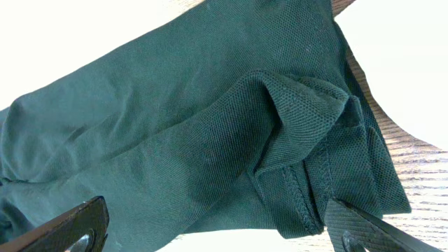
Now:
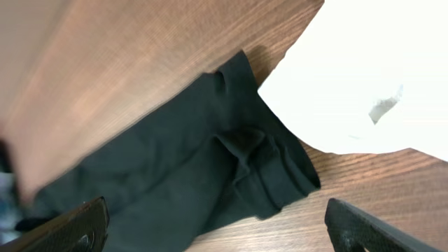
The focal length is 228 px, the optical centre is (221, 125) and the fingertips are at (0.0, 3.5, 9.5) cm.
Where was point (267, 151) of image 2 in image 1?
[338, 128]
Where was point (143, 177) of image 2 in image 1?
[105, 137]
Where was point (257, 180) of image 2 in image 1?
[300, 176]
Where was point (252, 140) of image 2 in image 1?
[330, 101]
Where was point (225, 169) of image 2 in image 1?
[247, 148]
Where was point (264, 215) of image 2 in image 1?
[291, 232]
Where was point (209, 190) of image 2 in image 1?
[213, 173]
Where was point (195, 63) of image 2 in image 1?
out of view
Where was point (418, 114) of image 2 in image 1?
out of view
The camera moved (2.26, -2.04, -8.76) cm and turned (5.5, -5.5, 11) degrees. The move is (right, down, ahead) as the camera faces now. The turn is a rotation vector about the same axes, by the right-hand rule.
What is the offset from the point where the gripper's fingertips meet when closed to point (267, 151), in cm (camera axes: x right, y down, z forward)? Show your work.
Same point in image 1: (338, 128)
Lens distortion: small
Corrected for the turn = (338, 128) rotated by (-5.5, 5.5, -11) degrees = (368, 125)
Parallax in x = 368 - 267 = 101 px
Pixels from centre = 368 - 221 = 147 px
Depth = (focal length * move right - pixels from centre * move ahead) / parallax = (228 * 2.26 - 147 * (-8.76)) / 101 = (515.28 - (-1287.72)) / 101 = 1803 / 101 = 17.9 cm
Right of the camera = (x - centre x) * depth / focal length = (267 - 221) * 17.9 / 228 = 3.6 cm
Down from the camera = (y - centre y) * depth / focal length = (151 - 125) * 17.9 / 228 = 2.0 cm
Offset = (right, down, depth) - fingertips = (3.6, 2.0, 17.9) - (0.0, 3.5, 9.5) = (3.6, -1.5, 8.4) cm
Between the fingers? no
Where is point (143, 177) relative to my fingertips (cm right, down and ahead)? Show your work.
Same point in image 1: (105, 137)
Lens distortion: small
Corrected for the turn = (105, 137) rotated by (-5.5, 5.5, -11) degrees = (136, 177)
Parallax in x = 136 - 143 = -7 px, too small to triangulate
Estimated depth: about 29.1 cm
Right of the camera = (x - centre x) * depth / focal length = (143 - 221) * 29.1 / 228 = -10.0 cm
Down from the camera = (y - centre y) * depth / focal length = (177 - 125) * 29.1 / 228 = 6.6 cm
Offset = (right, down, depth) - fingertips = (-10.0, 6.6, 29.1) - (0.0, 3.5, 9.5) = (-10.0, 3.1, 19.6) cm
Between the fingers? no
